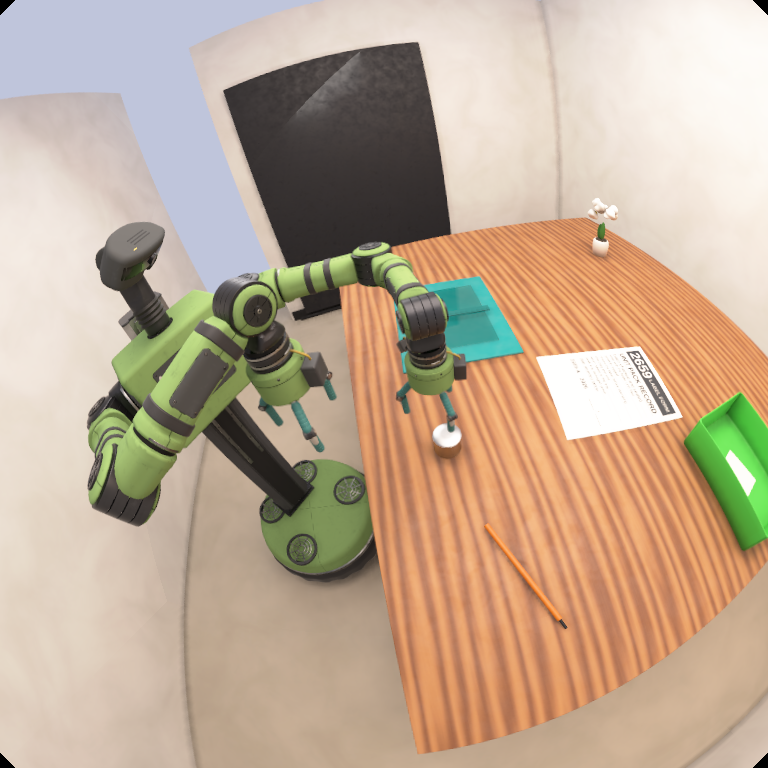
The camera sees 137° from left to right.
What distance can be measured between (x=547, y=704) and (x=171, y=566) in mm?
1746

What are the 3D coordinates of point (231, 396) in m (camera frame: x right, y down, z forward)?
(-0.349, 0.029, 0.677)

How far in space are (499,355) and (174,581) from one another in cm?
186.8

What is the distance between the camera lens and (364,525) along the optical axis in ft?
3.901

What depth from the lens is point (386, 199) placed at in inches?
84.64

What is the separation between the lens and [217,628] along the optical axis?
110.7 cm

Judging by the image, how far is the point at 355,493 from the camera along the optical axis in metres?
1.286

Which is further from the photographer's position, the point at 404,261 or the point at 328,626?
the point at 328,626

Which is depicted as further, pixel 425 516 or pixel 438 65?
pixel 438 65

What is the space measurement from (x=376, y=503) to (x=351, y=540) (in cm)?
57.2

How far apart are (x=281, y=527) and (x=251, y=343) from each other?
112.3 centimetres

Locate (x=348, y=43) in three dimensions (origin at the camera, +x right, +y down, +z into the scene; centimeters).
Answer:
(-23.9, -228.9, 126.9)

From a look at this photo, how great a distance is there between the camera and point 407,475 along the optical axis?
2.402ft

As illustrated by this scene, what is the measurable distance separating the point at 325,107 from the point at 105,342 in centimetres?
199.7

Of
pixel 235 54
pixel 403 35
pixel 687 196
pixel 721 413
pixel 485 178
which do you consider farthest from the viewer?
pixel 485 178

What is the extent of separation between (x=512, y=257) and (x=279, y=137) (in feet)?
5.763

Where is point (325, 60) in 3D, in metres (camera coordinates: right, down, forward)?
(-0.387, -2.141, 1.323)

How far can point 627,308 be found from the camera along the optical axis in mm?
965

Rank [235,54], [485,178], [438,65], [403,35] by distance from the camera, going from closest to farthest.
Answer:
[235,54] → [403,35] → [438,65] → [485,178]

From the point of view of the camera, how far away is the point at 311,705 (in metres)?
0.831

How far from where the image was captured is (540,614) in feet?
1.475

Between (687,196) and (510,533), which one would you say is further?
(687,196)

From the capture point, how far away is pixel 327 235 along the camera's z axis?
2280 millimetres
